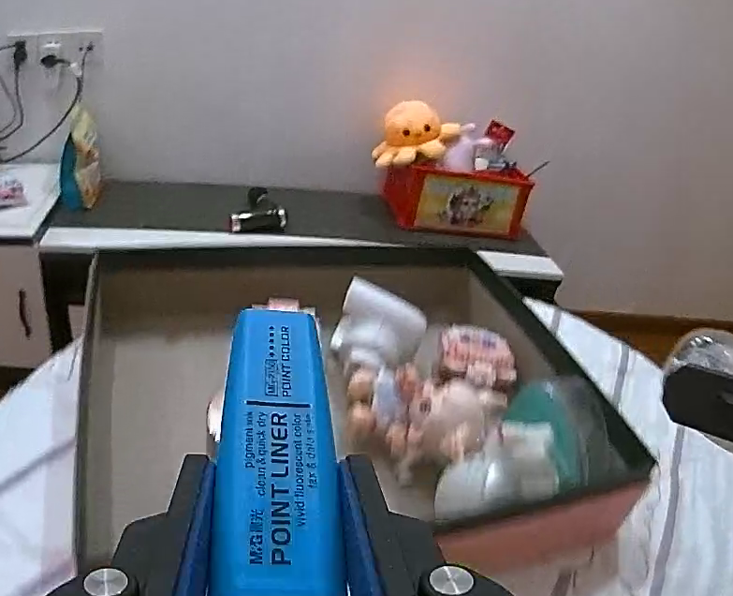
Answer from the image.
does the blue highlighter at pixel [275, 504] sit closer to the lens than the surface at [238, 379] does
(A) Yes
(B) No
A
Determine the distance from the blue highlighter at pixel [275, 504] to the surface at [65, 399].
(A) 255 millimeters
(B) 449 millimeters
A
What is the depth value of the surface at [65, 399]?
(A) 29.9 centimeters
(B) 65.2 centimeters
A
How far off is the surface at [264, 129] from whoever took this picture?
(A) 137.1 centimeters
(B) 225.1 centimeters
A
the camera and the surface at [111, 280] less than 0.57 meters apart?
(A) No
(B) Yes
B
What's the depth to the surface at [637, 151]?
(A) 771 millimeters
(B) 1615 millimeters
B
